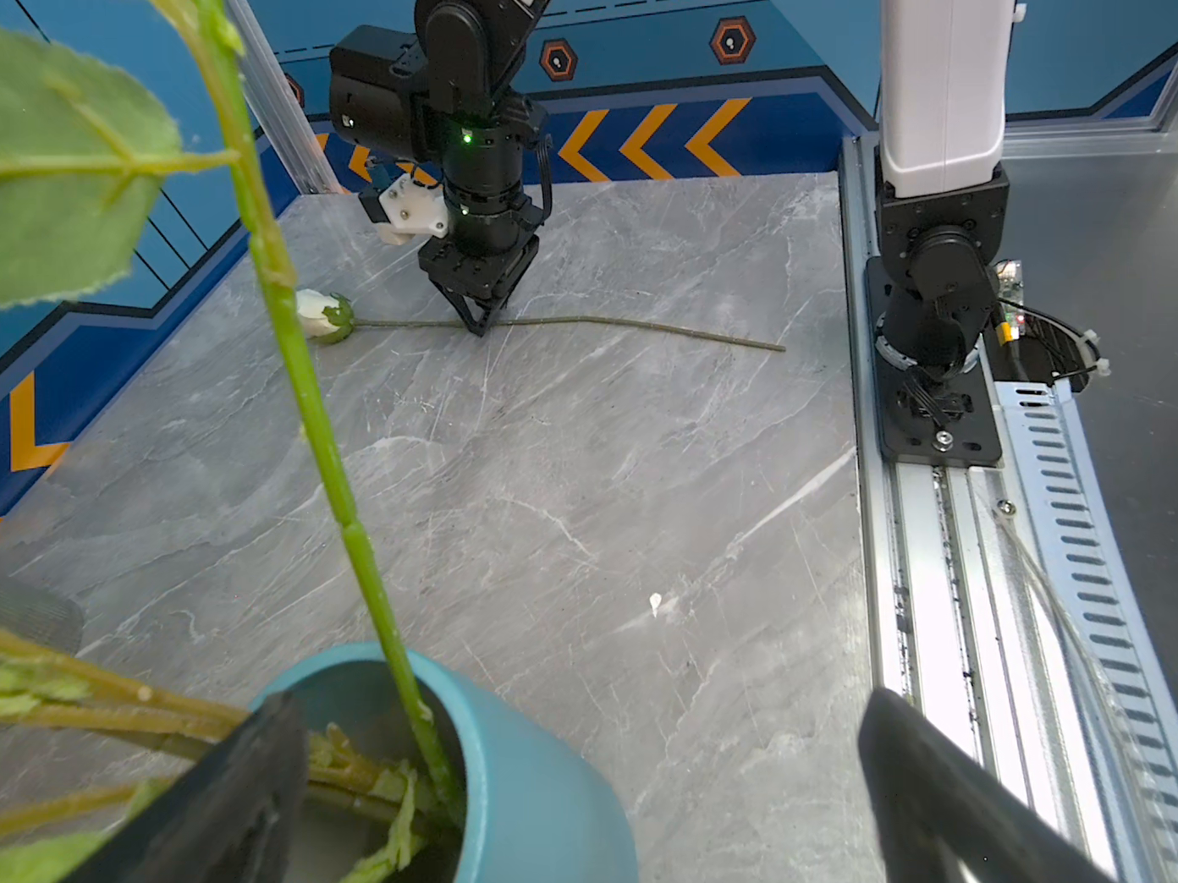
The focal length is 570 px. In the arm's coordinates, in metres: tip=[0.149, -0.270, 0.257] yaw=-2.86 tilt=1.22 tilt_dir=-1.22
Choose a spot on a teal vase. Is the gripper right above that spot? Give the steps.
Teal vase: at (539, 798)
Going straight down, the gripper lands at: (676, 882)
Offset right in the image: about -0.024 m
Offset up in the image: about 0.003 m
Image right, in the arm's axes = (cos(yaw), sin(yaw)) = (cos(-2.86), sin(-2.86)) = (-0.961, -0.278)
Image up, in the arm's axes = (-sin(yaw), cos(yaw)) = (0.278, -0.961)
Move = offset right * image right + offset up * image up = -0.024 * (-0.961, -0.278) + 0.003 * (0.278, -0.961) = (0.024, 0.004) m
Goal = tip + move = (0.149, -0.270) + (0.024, 0.004) = (0.173, -0.266) m
Length of the move = sqrt(0.024^2 + 0.004^2) = 0.024 m
Lined up (within 0.02 m)? 0.024 >= 0.02, so no
